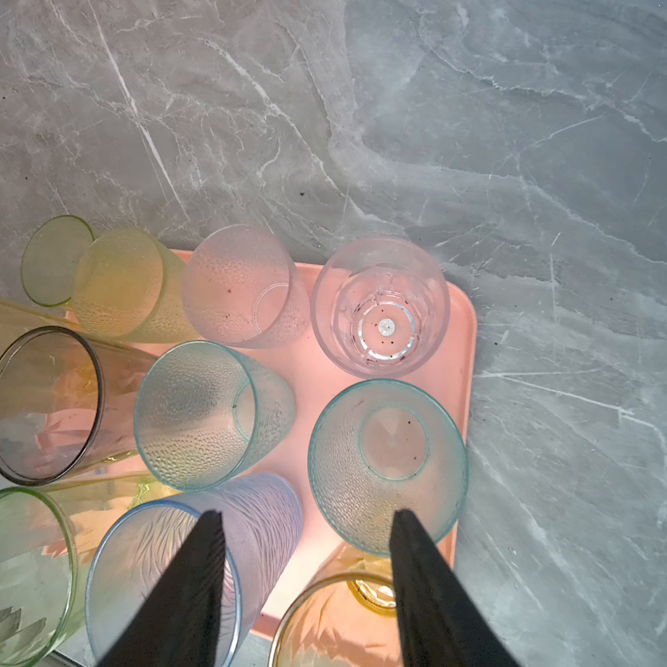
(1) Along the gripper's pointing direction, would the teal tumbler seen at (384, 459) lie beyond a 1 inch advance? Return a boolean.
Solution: true
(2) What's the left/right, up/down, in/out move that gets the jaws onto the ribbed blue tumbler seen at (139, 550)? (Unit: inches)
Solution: 3.6 inches left, 4.0 inches down, 2.5 inches forward
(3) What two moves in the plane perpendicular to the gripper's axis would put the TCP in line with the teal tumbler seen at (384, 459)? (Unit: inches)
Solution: 1.3 inches right, 2.6 inches down
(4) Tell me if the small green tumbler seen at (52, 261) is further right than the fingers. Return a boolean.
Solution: false
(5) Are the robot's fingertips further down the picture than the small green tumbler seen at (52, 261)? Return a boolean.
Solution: true
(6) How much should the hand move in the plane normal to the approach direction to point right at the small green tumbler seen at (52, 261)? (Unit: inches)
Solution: 8.7 inches left, 0.9 inches down
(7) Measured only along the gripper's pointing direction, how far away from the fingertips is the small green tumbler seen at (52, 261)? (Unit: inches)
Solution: about 9.5 inches
